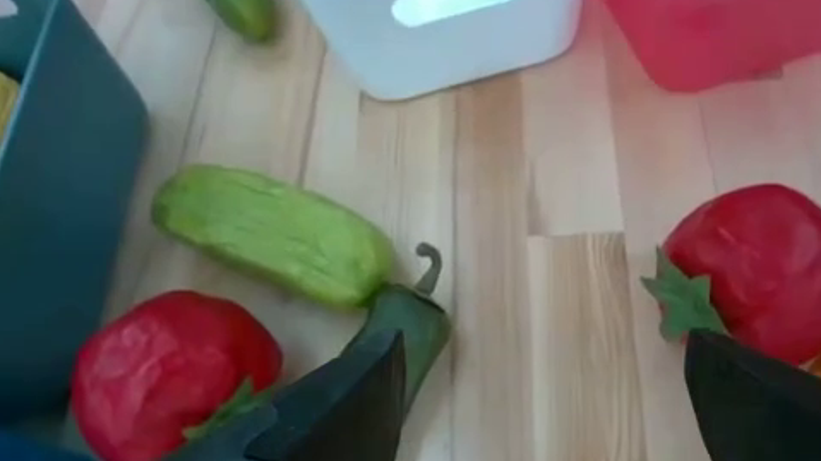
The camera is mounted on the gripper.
1. Which is it in the photo: is the red fruit located at <175, 357> to the left or to the right of the dark green pepper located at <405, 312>?
Left
2. To get to the cucumber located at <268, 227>, what vertical direction in the photo does the red fruit located at <175, 357> need to move in?
Up
3. Compared with the cucumber, is the dark green pepper further right or left in the photo?
Right
4. For grasp planning: is the width of the cucumber less than 1 in? Yes or no?
No
